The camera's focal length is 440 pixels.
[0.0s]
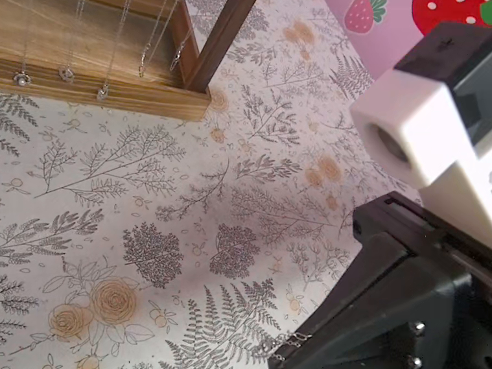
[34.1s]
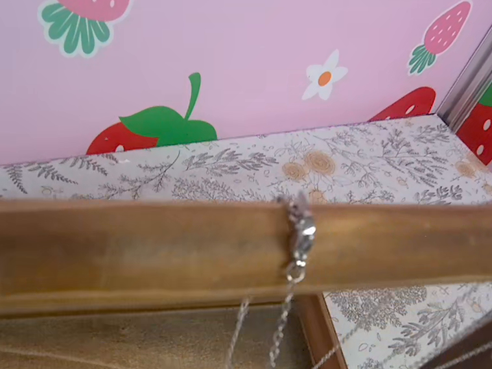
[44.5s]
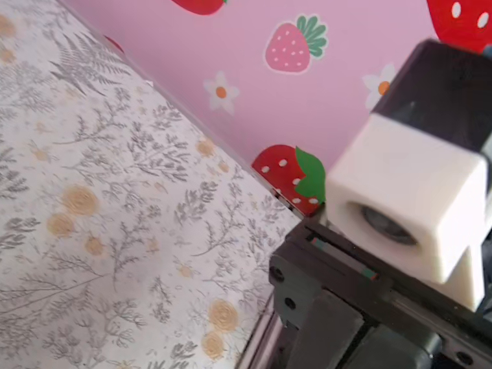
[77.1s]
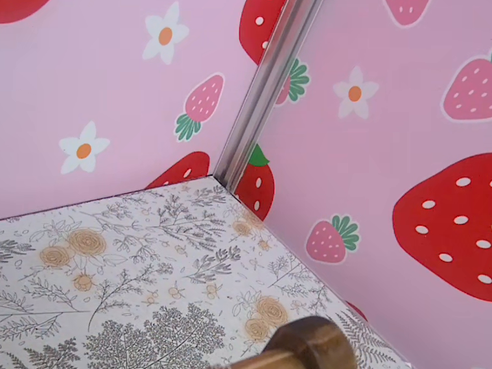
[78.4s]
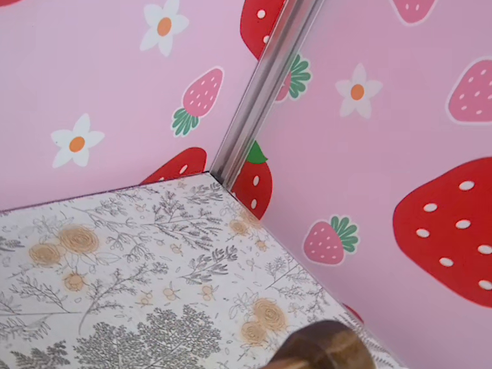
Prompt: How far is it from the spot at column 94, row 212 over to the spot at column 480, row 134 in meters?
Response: 0.430 meters

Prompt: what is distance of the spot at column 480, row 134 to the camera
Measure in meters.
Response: 0.496 meters

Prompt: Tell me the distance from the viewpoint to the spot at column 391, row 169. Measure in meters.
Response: 0.559 meters

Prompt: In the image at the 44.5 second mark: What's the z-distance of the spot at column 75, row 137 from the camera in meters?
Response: 0.530 meters

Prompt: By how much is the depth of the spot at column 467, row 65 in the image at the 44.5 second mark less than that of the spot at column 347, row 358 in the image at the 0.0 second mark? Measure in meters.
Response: 0.073 meters

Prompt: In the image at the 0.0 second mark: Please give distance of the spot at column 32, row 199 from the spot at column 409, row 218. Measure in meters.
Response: 0.310 meters

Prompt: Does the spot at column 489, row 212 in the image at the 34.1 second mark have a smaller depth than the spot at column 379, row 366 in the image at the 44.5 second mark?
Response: Yes

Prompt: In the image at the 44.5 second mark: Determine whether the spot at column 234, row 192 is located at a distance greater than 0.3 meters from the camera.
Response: Yes

